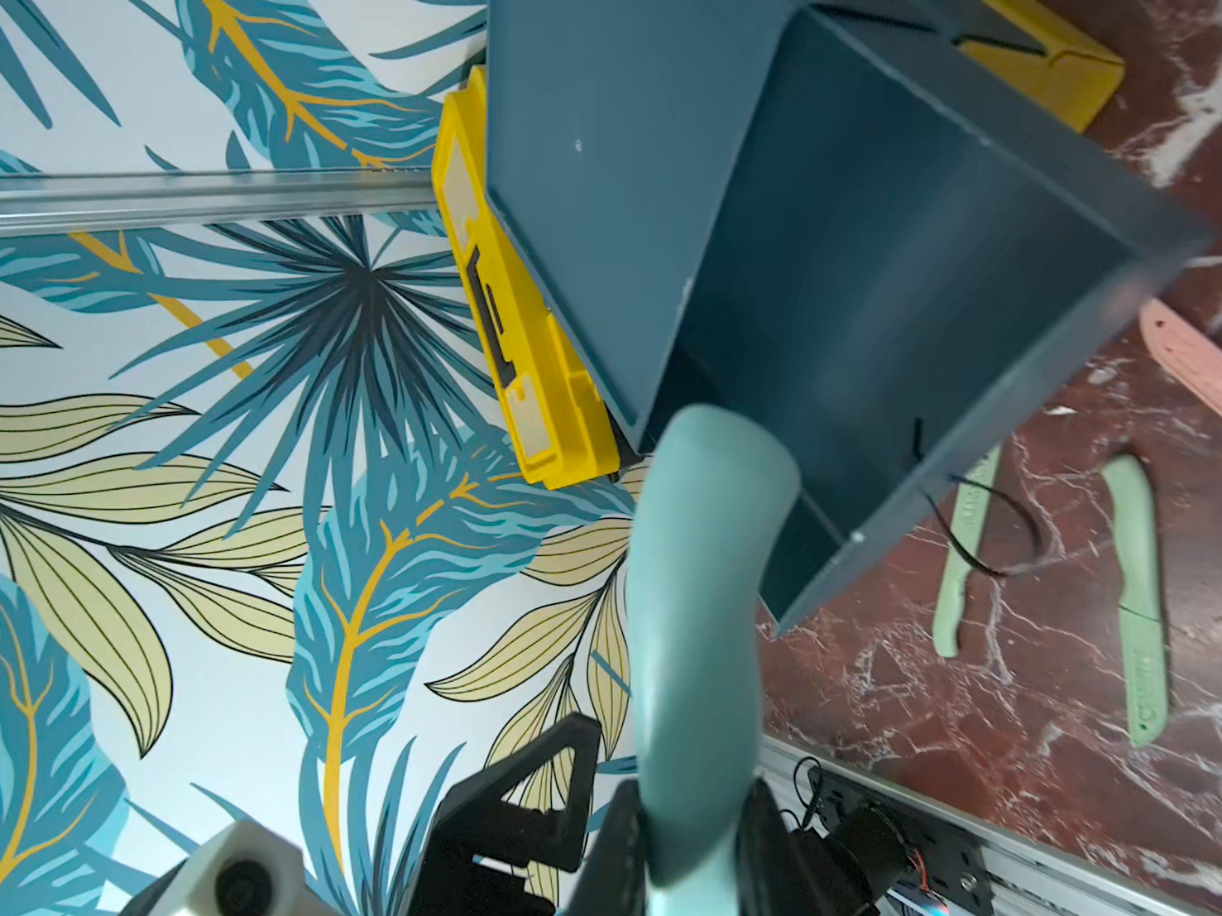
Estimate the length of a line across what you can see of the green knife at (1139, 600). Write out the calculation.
Real size ≈ 16.4 cm
Edges: (1124, 454), (1154, 739)
Size in the image = √((1154 - 1124)² + (739 - 454)²) = 287 px
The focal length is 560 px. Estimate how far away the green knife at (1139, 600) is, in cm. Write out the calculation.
Depth = focal length · real size / size in the image = 560 · 16.4 / 287 = 32.0 cm
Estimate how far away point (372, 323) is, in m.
0.651
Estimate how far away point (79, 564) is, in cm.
50.4
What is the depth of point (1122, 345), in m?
0.294
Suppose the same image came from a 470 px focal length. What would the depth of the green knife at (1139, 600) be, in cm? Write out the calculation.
Depth = focal length · real size / size in the image = 470 · 16.4 / 287 = 26.9 cm
